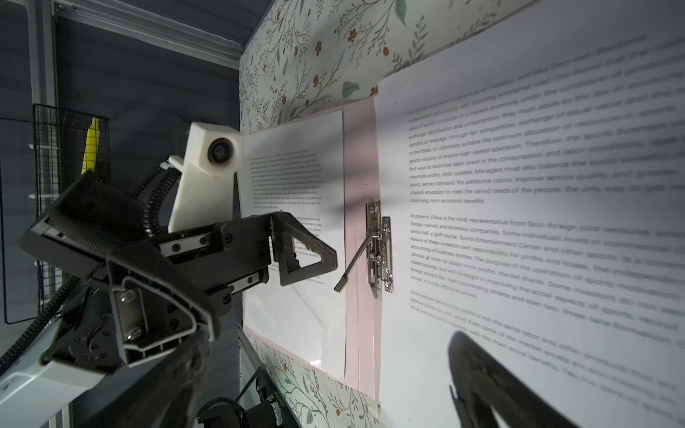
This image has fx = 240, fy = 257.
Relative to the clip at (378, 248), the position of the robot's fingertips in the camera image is lower.
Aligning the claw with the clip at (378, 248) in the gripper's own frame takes 2.0 inches to the right and 2.3 inches down.
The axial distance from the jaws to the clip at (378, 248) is 5.7 inches.
